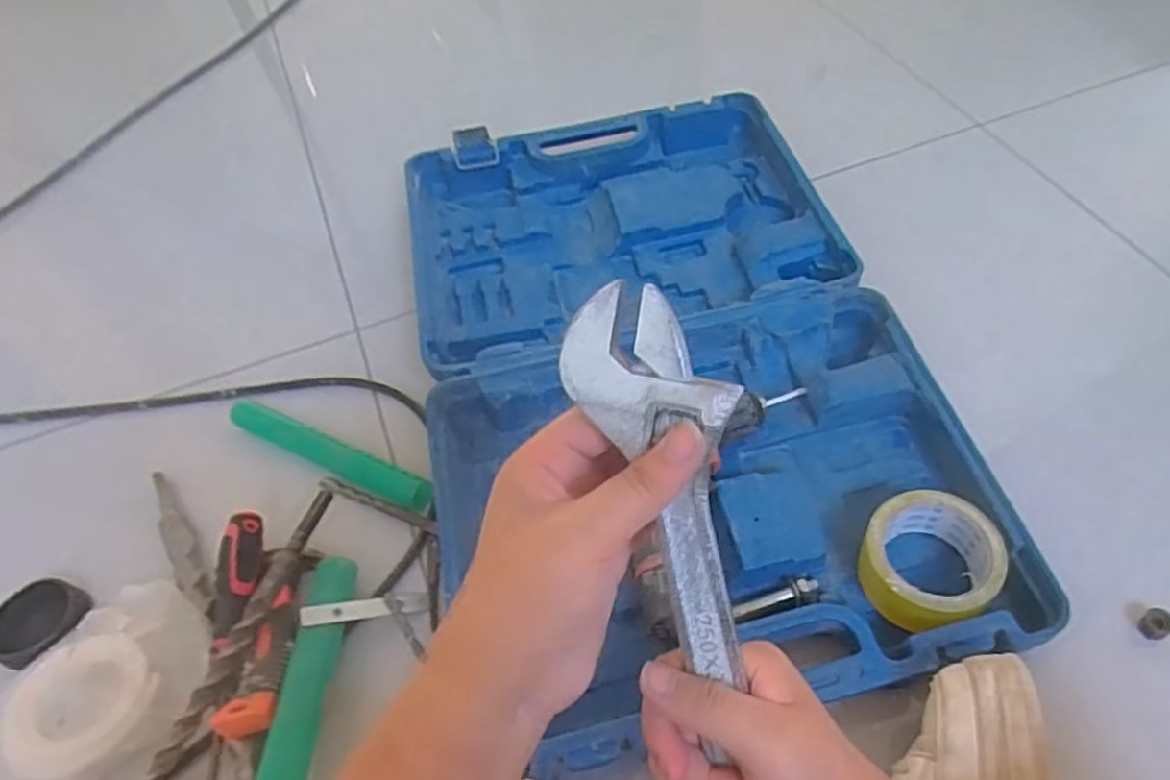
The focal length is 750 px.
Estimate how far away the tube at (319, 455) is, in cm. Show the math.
Endpoints: (229, 410), (431, 502)
Real size ~ 20.3 cm
Size in the image = sqrt((431 - 229)**2 + (502 - 410)**2) = 222 px
Depth = focal length * real size / size in the image = 750 * 20.3 / 222 = 68.6 cm
